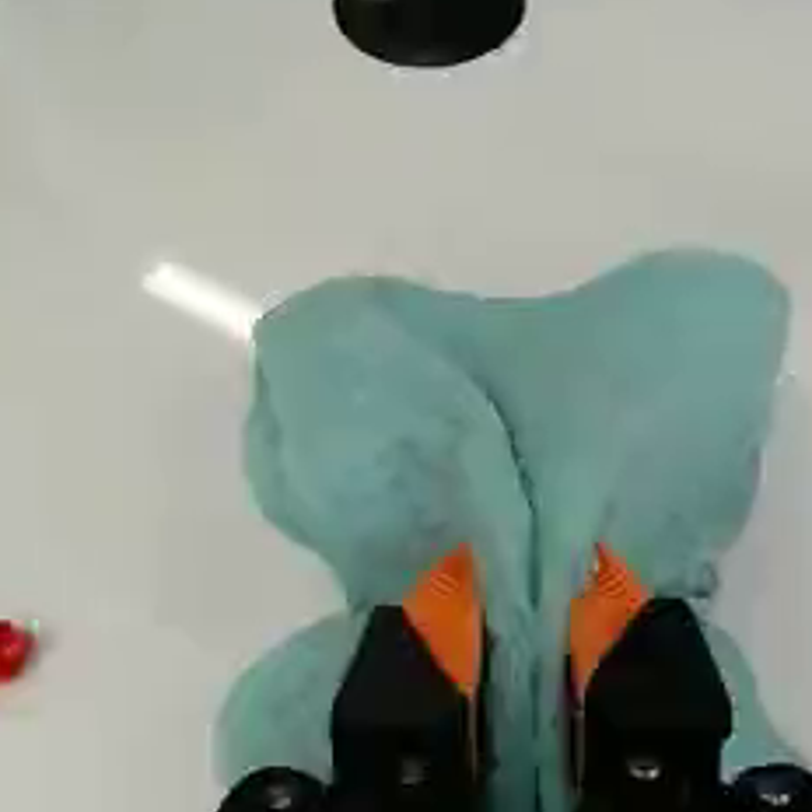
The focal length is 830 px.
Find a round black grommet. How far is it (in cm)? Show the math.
Position in the image: (428, 5)
Opposite edges: (334, 3), (526, 3)
Size in the image = 526 − 334 = 192 px
Real size ≈ 9.0 cm
Distance from the camera = focal length × real size ÷ size in the image = 830 × 9.0 ÷ 192 = 38.9 cm
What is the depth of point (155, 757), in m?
0.242
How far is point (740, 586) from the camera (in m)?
0.267
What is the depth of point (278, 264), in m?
0.323
